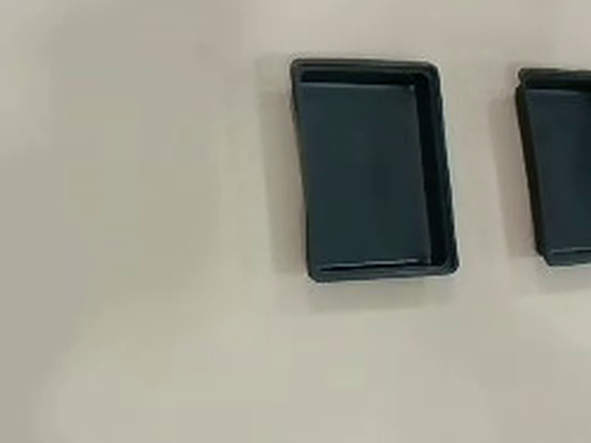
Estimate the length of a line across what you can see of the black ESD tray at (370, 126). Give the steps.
True span ≈ 18.9 cm
Opposite edges: (364, 61), (383, 277)
Span in the image = √((383 - 364)² + (277 - 61)²) = 217 px
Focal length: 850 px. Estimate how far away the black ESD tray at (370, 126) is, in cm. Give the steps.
Distance = focal length × true span / span in the image = 850 × 18.9 / 217 = 74.0 cm
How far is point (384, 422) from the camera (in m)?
0.731
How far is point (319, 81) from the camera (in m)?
0.715
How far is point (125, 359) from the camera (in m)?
0.668
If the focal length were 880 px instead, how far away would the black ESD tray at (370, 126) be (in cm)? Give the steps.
Distance = focal length × true span / span in the image = 880 × 18.9 / 217 = 76.6 cm
